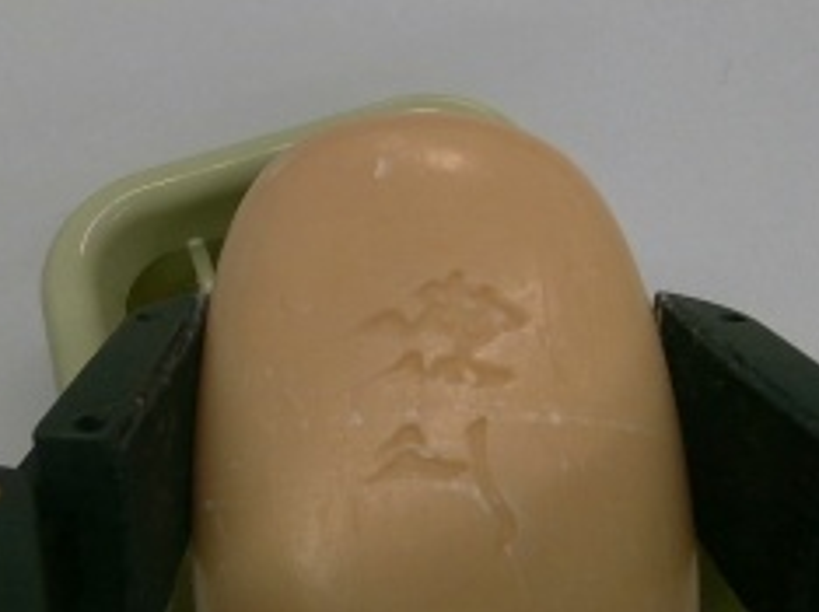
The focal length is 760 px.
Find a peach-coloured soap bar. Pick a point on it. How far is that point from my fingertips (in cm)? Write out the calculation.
Where the fingertips would meet: pixel (415, 355), depth: about 11.4 cm
Peach-coloured soap bar: pixel (446, 543), depth: about 7.1 cm
Ahead = object depth - fingertip depth = 7.1 - 11.4 = -4.3 cm
Right of the fingertips: about -0.1 cm
Down from the fingertips: about 1.5 cm
Distance = sqrt(ahead^2 + right^2 + down^2) = sqrt((-4.3)^2 + (-0.1)^2 + 1.5^2) = 4.6 cm
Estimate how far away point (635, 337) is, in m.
0.086
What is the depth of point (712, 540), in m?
0.082
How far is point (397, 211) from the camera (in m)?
0.087
